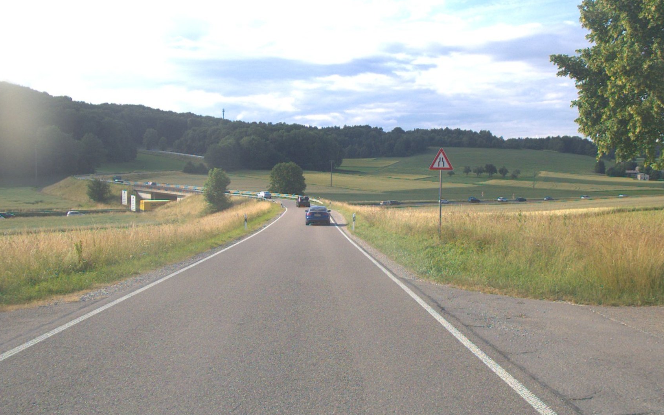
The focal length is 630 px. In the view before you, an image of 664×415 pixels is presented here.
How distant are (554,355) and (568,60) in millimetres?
15348

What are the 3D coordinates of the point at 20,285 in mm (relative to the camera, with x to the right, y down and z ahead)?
(-5862, 1409, 11920)

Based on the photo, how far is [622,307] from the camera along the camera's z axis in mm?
9963

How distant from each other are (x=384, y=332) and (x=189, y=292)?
15.8 ft

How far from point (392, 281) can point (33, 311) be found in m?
6.78

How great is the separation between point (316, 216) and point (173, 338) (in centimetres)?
3844

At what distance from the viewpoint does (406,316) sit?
8.93 m

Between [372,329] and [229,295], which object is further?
[229,295]

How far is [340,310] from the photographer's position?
949cm

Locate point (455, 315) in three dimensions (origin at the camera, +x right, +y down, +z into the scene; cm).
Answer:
(178, 148, 911)

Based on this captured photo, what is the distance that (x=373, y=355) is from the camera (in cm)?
660

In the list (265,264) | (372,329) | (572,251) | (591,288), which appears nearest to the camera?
(372,329)

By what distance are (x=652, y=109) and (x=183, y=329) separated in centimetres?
1504

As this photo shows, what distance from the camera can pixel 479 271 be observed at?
13476mm

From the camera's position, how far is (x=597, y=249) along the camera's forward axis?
12.3 meters

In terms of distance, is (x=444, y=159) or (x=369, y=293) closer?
(x=369, y=293)

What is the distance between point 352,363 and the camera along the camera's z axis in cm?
627

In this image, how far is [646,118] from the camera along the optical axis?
17.6 meters

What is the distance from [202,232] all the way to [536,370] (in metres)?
25.5

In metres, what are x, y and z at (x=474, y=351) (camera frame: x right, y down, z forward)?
(1.52, 1.47, 6.79)

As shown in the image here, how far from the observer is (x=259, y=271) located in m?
15.2

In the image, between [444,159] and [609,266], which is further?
[444,159]

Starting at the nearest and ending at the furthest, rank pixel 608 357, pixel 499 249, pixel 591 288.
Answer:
pixel 608 357, pixel 591 288, pixel 499 249
